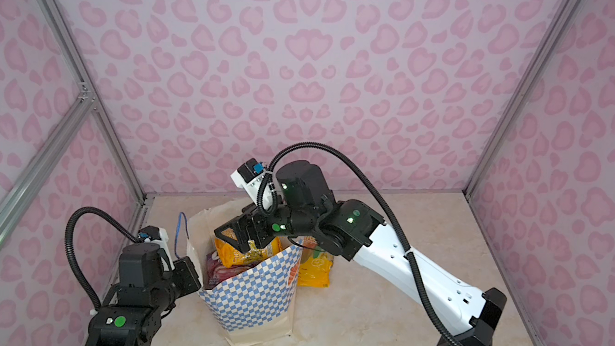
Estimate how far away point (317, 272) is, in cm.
97.3
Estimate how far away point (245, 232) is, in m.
0.593
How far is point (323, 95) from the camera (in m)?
0.992
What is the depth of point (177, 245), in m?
0.685
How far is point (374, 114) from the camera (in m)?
1.041
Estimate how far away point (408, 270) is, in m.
0.480
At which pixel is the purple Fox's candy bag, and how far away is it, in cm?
(216, 272), 86.9 cm
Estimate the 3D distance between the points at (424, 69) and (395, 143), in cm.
24.3
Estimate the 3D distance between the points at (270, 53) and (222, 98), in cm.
18.8
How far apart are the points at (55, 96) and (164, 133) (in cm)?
29.8
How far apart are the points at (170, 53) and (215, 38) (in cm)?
12.9
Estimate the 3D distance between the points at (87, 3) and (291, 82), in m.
0.514
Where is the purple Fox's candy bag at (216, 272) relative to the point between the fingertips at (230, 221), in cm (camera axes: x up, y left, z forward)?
-12.8, 6.7, 19.2
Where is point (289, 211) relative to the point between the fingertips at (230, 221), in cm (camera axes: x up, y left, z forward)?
1.7, -11.6, -10.0
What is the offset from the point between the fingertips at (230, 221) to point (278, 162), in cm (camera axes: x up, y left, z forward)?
10.1, -9.6, -9.1
